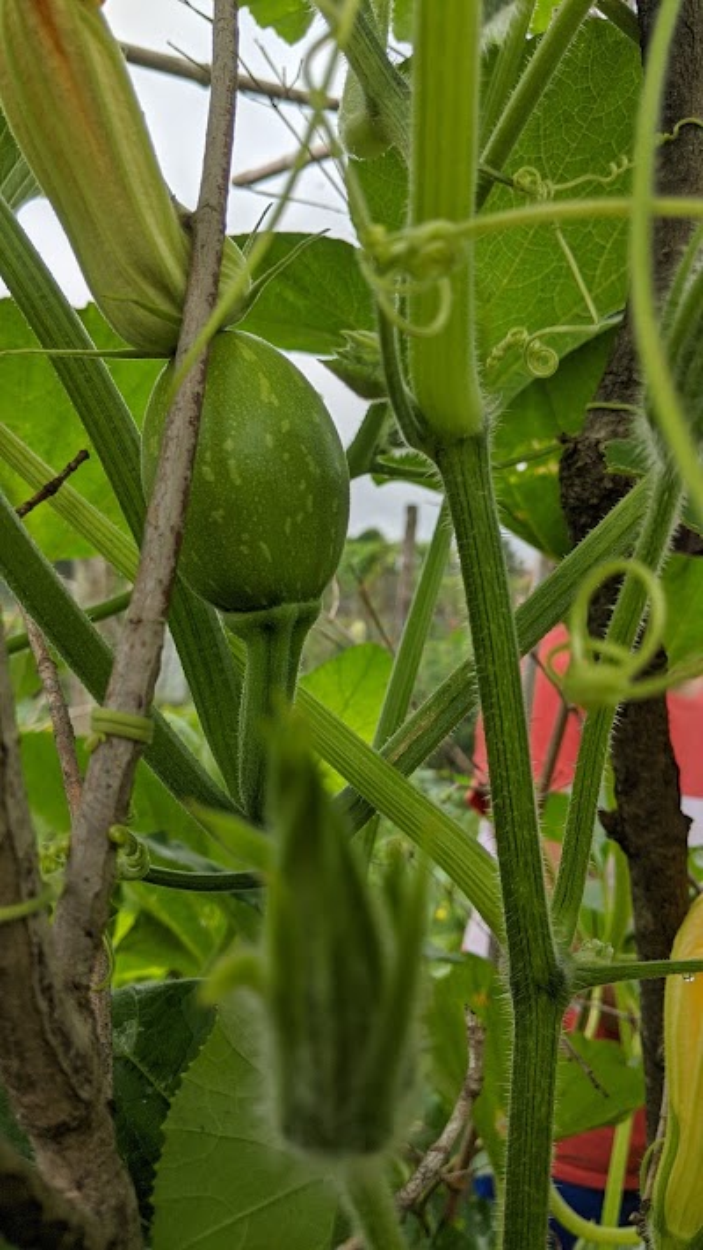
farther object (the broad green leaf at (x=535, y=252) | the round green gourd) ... the broad green leaf
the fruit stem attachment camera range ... 46 cm
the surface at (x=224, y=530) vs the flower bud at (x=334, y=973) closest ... the flower bud at (x=334, y=973)
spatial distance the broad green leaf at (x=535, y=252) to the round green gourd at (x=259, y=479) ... 21 cm
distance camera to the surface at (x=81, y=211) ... 42 cm
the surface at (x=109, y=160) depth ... 41 cm
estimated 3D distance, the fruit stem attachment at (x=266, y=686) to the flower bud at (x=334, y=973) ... 18 cm
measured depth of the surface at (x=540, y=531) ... 72 cm
